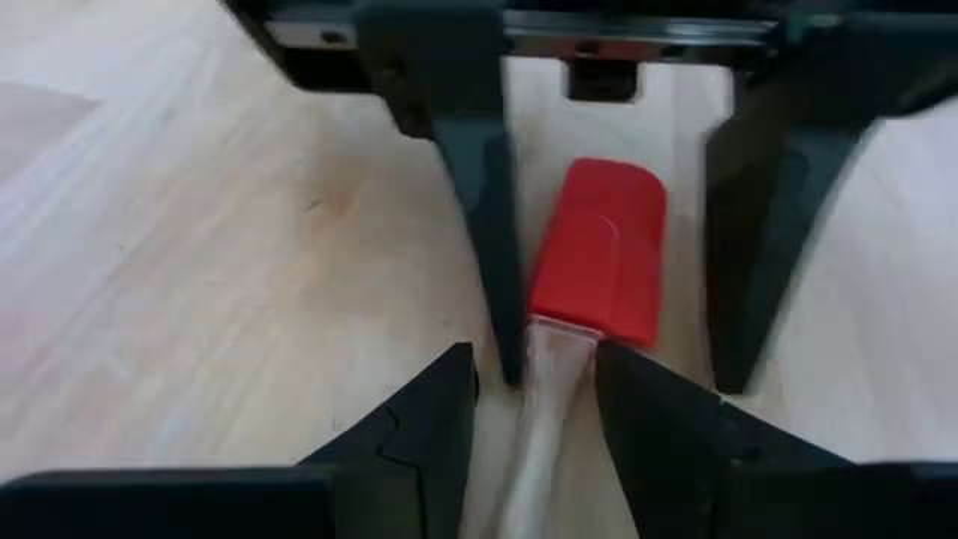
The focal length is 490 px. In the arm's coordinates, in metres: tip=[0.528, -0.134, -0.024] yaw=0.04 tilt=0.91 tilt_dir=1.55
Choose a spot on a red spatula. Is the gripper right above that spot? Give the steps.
Red spatula: at (596, 279)
Going straight down, the gripper lands at: (527, 358)
Error right in the picture ≈ 0.018 m
Error up in the picture ≈ 0.019 m
Picture right, in the arm's axes = (cos(yaw), sin(yaw)) = (cos(0.04), sin(0.04)) = (0.999, 0.040)
Picture up, in the arm's axes = (-sin(yaw), cos(yaw)) = (-0.040, 0.999)
Move = error right · picture right + error up · picture up = 0.018 · (0.999, 0.040) + 0.019 · (-0.040, 0.999) = (0.017, 0.020) m
Goal = tip + move = (0.528, -0.134) + (0.017, 0.020) = (0.545, -0.114) m
Distance to move = √(0.017² + 0.020²) = 0.026 m
Lined up (within 0.02 m)? 0.026 ≥ 0.02, so no
